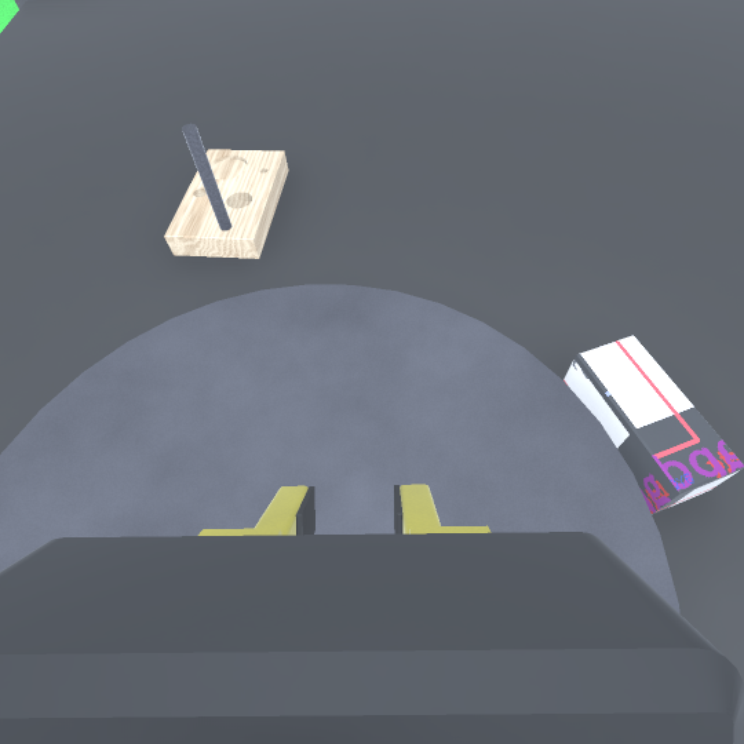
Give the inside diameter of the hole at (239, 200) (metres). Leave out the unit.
0.016
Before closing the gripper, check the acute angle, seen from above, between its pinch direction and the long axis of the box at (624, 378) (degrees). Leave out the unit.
70
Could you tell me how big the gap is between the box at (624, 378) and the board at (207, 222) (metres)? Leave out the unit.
0.186
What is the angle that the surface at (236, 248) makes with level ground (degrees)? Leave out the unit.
90
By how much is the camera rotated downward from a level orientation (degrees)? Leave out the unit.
56
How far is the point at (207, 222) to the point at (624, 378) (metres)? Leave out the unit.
0.241
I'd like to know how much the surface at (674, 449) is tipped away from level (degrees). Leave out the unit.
0
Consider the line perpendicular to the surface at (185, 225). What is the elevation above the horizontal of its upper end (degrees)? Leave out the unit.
90
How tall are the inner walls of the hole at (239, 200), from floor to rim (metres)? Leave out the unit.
0.006
